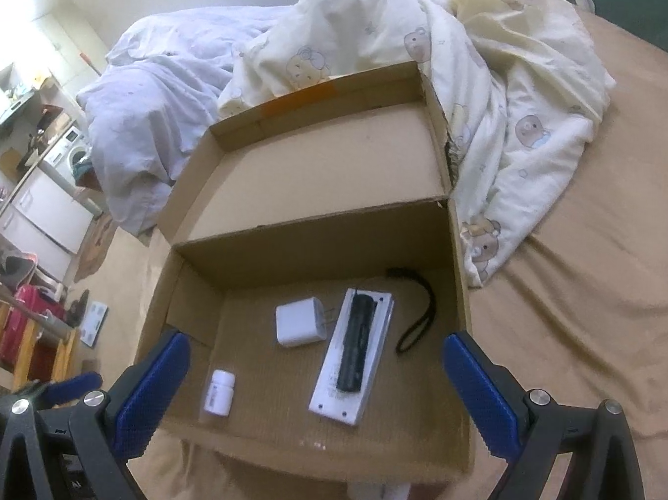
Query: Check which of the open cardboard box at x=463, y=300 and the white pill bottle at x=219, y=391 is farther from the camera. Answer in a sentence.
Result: In this photo, of the open cardboard box at x=463, y=300 and the white pill bottle at x=219, y=391, the more distant one is the white pill bottle.
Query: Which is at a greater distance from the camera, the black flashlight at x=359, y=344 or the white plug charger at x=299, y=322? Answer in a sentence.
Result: Of the black flashlight at x=359, y=344 and the white plug charger at x=299, y=322, the camera is farther from the white plug charger.
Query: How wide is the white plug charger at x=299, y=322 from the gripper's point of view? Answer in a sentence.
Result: The real width of the white plug charger at x=299, y=322 is roughly 4.9 centimetres.
